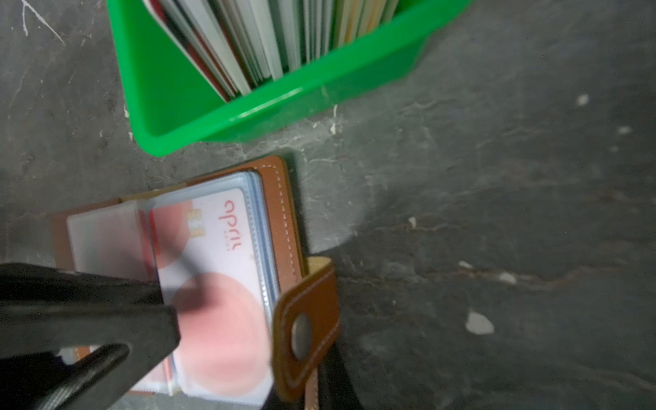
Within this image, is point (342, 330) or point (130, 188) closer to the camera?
point (342, 330)

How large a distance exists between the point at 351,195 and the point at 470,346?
6.3 centimetres

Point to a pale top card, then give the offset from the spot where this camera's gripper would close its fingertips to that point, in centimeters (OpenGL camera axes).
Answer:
(219, 320), offset (-4.1, 0.3, -0.8)

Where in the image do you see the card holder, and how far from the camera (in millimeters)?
[282,209], 93 millimeters

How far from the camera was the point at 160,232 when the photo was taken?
10.9cm

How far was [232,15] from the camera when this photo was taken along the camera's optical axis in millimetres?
58

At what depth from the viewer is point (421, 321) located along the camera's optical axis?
0.269 ft

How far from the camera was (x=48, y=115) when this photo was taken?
0.170 m

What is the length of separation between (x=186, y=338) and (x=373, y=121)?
121mm

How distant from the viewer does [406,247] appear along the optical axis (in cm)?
8.3

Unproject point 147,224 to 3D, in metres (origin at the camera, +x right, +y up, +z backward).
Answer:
(-0.081, -0.008, -0.111)

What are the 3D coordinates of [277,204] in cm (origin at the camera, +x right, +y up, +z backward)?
(-1.5, 0.1, -9.4)

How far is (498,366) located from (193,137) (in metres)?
0.115

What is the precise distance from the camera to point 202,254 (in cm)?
10.3

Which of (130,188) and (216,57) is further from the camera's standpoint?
(130,188)

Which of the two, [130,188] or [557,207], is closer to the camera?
[557,207]

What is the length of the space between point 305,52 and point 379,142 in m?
0.038

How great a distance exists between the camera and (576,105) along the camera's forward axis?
0.209 ft

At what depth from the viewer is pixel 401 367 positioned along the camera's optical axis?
86 mm
